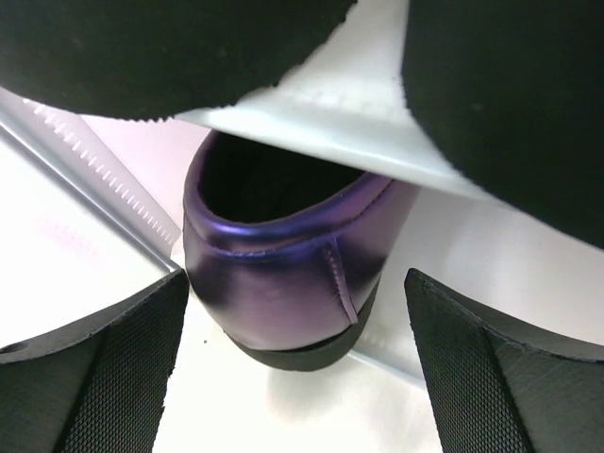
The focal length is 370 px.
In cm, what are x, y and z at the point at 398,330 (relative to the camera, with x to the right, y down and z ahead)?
(4.8, 5.0, 17.9)

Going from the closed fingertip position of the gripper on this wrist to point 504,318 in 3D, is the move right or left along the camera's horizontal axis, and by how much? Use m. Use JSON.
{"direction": "right", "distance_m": 0.055}

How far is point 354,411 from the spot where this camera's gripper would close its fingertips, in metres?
0.076

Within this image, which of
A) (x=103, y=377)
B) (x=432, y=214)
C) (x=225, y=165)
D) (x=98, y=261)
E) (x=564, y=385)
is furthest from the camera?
(x=98, y=261)

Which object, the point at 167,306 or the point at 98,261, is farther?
the point at 98,261

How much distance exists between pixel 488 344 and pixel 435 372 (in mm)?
39

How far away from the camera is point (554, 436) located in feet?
0.217

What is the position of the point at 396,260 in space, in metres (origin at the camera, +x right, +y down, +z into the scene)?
(0.051, 0.018, 0.197)

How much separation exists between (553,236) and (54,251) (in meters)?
0.315

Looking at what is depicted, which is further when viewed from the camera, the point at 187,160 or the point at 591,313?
the point at 187,160

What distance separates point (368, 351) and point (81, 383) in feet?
0.443

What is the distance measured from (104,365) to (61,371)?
0.016m

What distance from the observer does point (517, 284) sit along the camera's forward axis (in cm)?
17.8

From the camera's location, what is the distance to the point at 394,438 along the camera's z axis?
0.165 m

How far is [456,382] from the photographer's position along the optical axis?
4.07 inches

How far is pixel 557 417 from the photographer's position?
6.3cm

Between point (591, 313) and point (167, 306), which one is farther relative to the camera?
point (591, 313)

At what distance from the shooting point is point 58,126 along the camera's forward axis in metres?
0.107

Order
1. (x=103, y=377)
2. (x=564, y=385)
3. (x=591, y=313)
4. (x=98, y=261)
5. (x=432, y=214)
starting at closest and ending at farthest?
(x=564, y=385) < (x=103, y=377) < (x=591, y=313) < (x=432, y=214) < (x=98, y=261)

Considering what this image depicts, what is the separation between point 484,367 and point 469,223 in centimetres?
12.5

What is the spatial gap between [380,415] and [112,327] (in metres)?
0.131

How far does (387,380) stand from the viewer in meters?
0.177

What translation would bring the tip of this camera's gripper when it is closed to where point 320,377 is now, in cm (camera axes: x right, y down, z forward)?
(1.2, 5.4, 3.4)

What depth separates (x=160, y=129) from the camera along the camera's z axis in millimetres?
301

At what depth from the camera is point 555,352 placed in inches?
2.69

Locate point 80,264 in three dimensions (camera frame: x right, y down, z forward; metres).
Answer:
(-0.152, 0.026, 0.253)

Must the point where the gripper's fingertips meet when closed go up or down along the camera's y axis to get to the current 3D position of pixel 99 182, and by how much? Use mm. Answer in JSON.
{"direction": "up", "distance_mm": 36}
